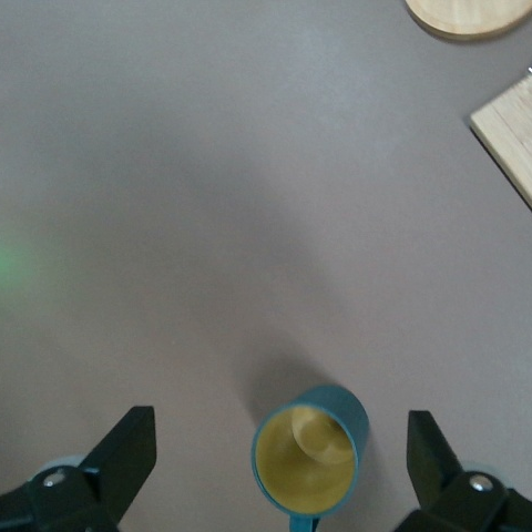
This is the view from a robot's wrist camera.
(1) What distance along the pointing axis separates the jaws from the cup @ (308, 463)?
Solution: 19.7 cm
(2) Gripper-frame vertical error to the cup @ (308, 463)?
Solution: 12.3 cm down
